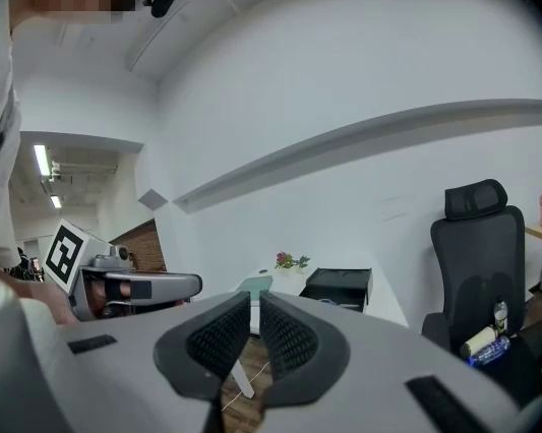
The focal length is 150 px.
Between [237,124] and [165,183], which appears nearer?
[237,124]

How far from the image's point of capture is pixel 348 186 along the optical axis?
0.82 meters

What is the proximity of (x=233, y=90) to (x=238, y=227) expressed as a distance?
0.98 m

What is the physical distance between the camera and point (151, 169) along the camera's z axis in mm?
1087

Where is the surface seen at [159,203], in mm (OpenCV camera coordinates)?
(-1047, -122, 1222)

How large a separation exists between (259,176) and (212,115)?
0.58 meters

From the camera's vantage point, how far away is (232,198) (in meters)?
1.11

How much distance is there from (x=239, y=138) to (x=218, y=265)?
1.03 m

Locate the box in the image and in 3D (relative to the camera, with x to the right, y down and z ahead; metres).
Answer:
(338,285), at (0.245, 0.245, 0.513)

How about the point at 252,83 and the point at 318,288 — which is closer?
the point at 318,288

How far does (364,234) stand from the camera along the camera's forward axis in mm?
815

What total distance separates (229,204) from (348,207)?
809 mm

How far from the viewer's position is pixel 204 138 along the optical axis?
98.6 centimetres

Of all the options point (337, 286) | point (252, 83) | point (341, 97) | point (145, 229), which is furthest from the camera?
point (145, 229)

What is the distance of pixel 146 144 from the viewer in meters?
1.08

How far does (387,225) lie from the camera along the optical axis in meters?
0.76

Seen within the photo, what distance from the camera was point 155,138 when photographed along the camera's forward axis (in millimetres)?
1156

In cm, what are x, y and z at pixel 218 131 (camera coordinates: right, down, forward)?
(-35.2, -58.8, 93.6)
